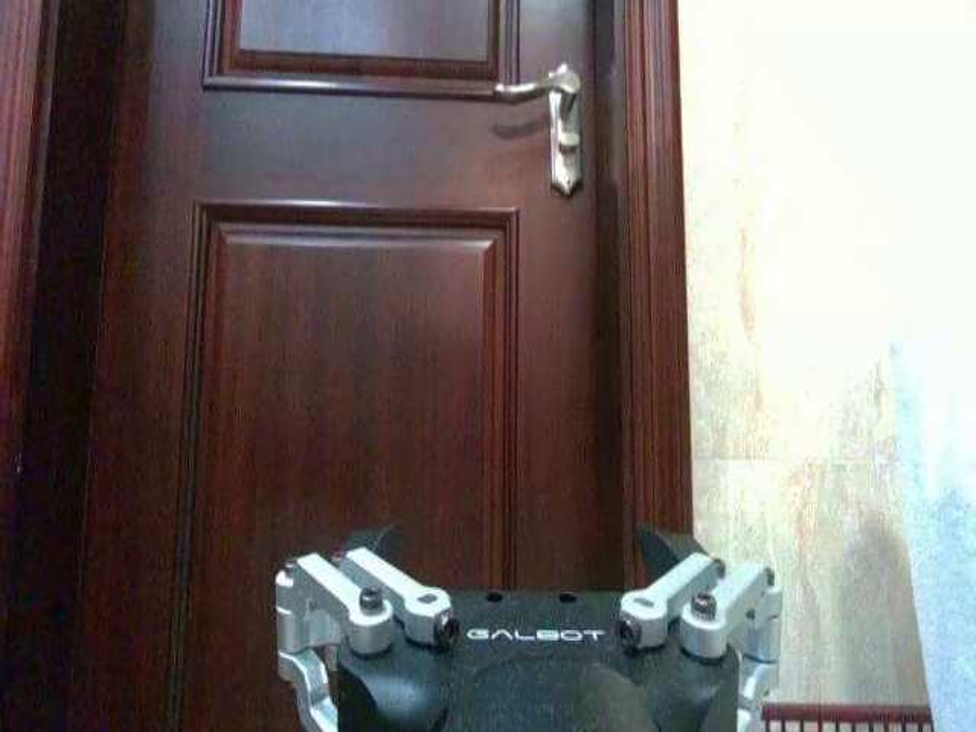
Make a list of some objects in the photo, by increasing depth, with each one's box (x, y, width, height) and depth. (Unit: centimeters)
1. brown wooden door: [72, 0, 552, 730]; 68.1 cm
2. silver door handle: [494, 64, 89, 133]; 69.6 cm

